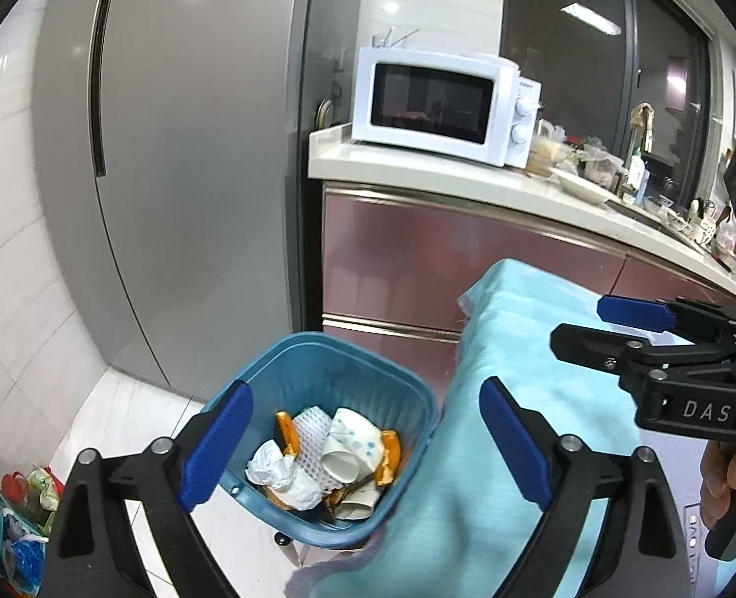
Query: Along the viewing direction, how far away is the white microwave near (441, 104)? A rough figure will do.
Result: 56 cm
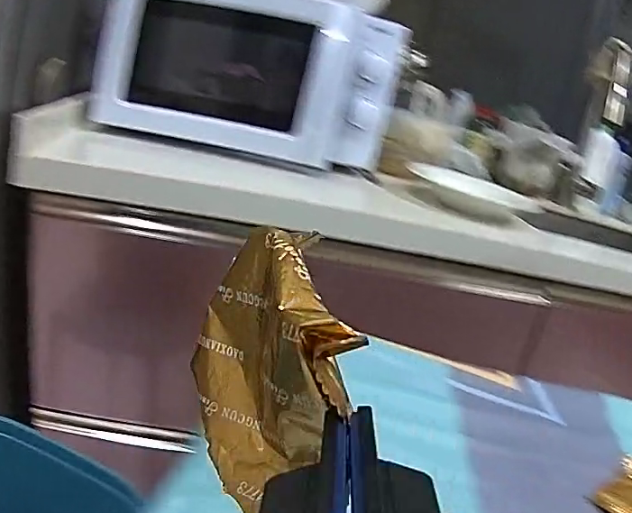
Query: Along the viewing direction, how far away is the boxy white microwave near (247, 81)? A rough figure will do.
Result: 76 cm
